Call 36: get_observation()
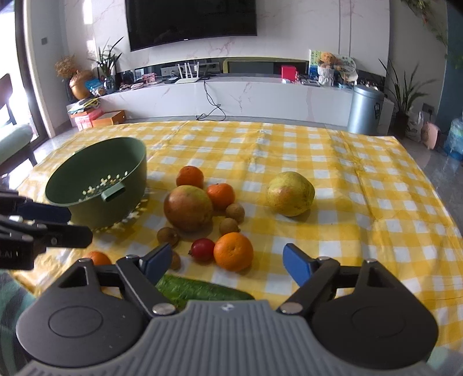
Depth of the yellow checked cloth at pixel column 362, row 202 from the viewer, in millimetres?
The z-distance from the camera to the yellow checked cloth at pixel column 362, row 202 is 320 mm.

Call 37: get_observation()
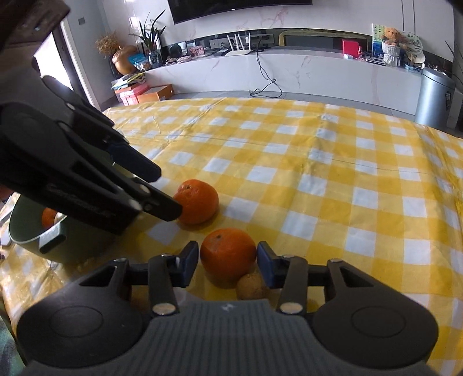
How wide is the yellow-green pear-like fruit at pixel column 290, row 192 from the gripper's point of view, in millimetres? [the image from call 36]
The real-world width of the yellow-green pear-like fruit at pixel column 290, row 192 is close to 69 mm.

